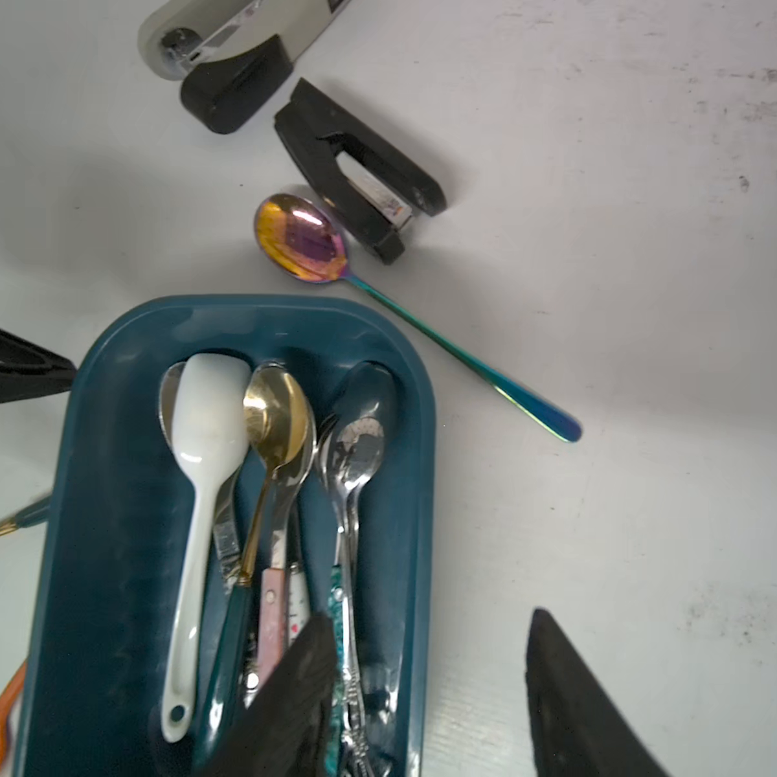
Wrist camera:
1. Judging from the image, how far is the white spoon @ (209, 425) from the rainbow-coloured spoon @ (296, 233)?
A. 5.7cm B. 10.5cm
B
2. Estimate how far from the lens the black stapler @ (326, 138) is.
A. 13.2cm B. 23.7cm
B
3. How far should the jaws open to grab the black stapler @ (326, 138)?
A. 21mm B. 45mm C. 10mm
B
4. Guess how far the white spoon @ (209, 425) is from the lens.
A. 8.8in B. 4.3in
A
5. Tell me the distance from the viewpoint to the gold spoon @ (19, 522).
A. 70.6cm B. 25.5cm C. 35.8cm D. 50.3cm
B
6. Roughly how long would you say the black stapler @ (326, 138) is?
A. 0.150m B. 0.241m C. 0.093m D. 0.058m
C
